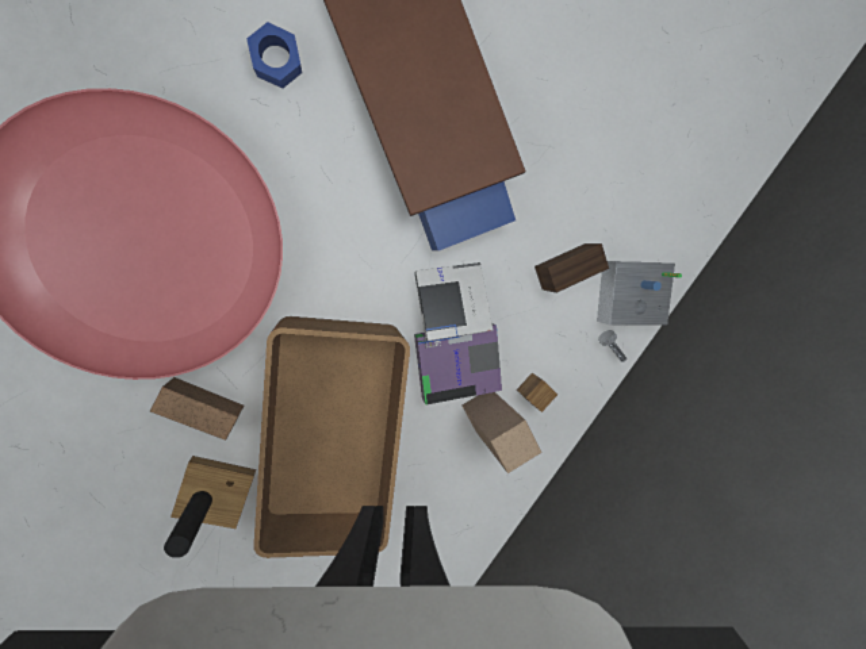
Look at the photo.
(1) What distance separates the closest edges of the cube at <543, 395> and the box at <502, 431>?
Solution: approximately 2.5 cm
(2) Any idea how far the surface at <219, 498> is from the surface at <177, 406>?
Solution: approximately 10.5 cm
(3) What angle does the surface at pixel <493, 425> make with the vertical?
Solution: approximately 0 deg
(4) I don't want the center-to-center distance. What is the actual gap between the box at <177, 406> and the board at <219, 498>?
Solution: approximately 3.7 cm
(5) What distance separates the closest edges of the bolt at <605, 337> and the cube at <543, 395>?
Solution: approximately 7.7 cm
